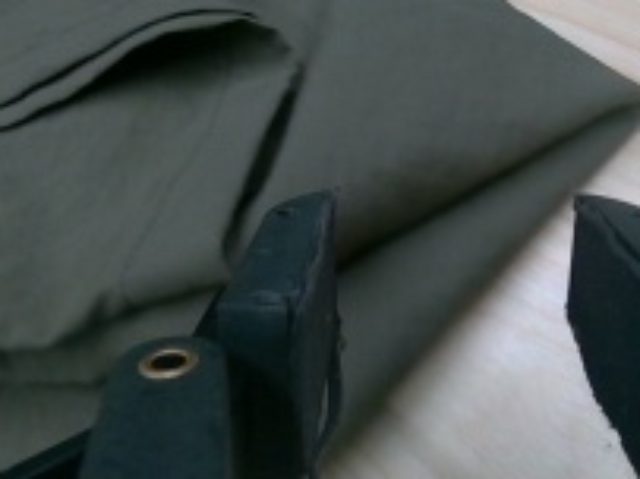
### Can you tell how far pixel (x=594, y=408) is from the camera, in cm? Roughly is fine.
14 cm.

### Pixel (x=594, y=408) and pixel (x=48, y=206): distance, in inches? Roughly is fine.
6 in.

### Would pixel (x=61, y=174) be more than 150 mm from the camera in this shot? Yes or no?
Yes.

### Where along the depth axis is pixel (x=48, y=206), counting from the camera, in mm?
187 mm.

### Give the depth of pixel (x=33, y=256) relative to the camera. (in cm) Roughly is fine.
18 cm.

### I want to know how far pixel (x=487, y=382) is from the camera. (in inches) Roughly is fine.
6 in.

